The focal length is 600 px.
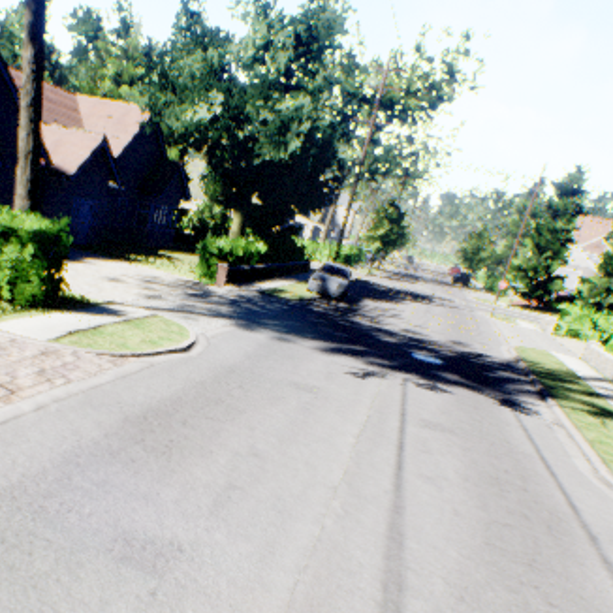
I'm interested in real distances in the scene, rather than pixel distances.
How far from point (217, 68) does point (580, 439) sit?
2834 centimetres

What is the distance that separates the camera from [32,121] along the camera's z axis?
14415 millimetres

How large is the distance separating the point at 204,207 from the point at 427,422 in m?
33.4

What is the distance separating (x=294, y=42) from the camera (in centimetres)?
3549

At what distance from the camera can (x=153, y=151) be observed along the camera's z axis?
39.3 m

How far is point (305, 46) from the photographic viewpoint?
35.7 metres

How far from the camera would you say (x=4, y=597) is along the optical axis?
4.19 m

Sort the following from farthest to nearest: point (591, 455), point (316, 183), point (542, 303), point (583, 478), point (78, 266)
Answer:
1. point (542, 303)
2. point (316, 183)
3. point (78, 266)
4. point (591, 455)
5. point (583, 478)

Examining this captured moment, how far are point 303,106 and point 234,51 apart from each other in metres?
5.43

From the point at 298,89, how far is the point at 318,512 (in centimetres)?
3005

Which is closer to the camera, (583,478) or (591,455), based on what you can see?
(583,478)

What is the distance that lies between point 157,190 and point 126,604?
35526 mm

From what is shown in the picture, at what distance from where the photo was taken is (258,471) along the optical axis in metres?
8.08

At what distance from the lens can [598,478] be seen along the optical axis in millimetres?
12065

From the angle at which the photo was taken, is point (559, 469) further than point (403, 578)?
Yes

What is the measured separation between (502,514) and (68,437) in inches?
246

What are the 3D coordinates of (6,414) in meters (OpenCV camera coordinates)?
(-4.14, 1.46, 7.62)

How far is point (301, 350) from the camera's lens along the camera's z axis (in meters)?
17.1

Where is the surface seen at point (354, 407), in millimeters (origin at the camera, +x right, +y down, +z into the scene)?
(933, 2136, 12667)

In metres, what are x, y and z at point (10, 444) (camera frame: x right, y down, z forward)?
(-3.67, 1.68, 6.80)

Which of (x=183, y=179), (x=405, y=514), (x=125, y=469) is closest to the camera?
(x=125, y=469)

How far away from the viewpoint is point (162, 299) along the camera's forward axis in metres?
19.9

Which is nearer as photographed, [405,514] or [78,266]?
[405,514]
